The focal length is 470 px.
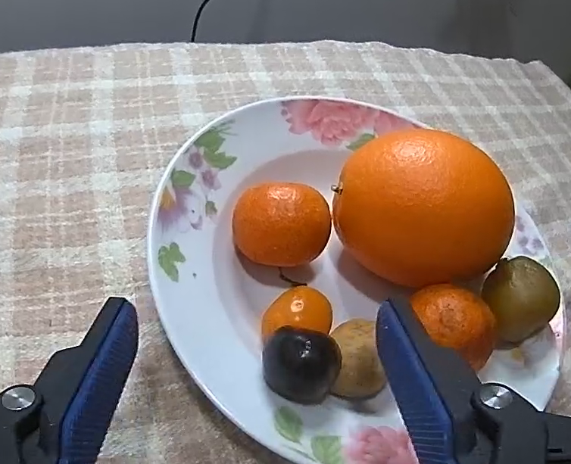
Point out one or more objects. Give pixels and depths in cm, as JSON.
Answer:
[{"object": "floral plate", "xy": [182, 213], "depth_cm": 16.7}, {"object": "cloth", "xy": [2, 151], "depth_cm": 19.3}]

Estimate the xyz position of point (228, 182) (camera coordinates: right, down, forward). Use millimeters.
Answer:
(-23, -20, 189)

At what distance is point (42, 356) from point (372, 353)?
115mm

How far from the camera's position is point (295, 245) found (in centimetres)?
16.8

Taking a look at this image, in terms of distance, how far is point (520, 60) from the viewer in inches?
25.44

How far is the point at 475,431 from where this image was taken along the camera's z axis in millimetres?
74

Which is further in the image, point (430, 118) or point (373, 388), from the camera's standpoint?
point (430, 118)

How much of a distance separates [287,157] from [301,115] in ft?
0.077

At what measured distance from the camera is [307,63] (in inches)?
12.05

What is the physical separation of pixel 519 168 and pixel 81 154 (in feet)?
0.906

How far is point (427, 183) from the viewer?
15.9 cm

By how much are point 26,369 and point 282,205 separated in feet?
0.361

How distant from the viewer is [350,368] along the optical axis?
14.7cm

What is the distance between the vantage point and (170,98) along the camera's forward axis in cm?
24.7

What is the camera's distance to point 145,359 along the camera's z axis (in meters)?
0.158

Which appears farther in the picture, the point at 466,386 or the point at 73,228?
the point at 73,228

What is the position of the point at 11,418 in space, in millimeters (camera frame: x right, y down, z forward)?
(-47, 34, 67)

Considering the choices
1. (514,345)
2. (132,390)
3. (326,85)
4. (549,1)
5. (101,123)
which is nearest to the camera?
(132,390)
